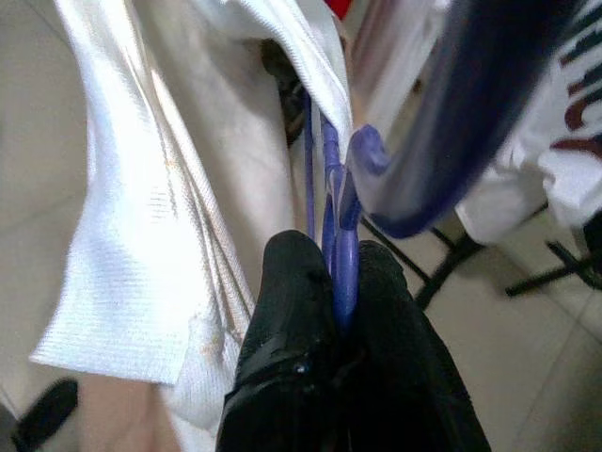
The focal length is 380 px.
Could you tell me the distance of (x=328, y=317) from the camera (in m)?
0.063

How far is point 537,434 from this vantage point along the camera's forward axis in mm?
835

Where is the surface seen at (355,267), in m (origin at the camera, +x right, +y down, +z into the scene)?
(0.010, 0.008, 0.071)

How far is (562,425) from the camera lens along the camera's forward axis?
85.2cm

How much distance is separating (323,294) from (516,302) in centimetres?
105.8

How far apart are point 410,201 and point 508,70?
20mm

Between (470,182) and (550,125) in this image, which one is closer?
(470,182)

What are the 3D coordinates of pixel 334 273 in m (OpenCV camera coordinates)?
(0.006, 0.010, 0.071)

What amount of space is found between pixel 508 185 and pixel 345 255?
0.688 meters

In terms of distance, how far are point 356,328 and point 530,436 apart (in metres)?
1.015

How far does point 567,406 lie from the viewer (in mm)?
868

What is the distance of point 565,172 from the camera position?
1.666ft

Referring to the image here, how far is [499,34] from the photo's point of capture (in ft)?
0.136

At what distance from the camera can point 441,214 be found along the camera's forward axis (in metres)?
0.055

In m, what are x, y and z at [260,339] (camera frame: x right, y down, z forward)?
(-0.007, 0.019, 0.061)

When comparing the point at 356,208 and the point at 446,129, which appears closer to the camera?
the point at 446,129

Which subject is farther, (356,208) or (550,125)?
(550,125)

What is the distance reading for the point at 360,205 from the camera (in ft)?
0.212

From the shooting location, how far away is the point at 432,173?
49mm

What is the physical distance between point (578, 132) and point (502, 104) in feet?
1.957

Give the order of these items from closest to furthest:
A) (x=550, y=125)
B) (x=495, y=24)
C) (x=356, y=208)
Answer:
(x=495, y=24) → (x=356, y=208) → (x=550, y=125)

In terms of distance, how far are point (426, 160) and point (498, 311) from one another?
1.030 m

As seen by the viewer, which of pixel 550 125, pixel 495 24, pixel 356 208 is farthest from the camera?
pixel 550 125
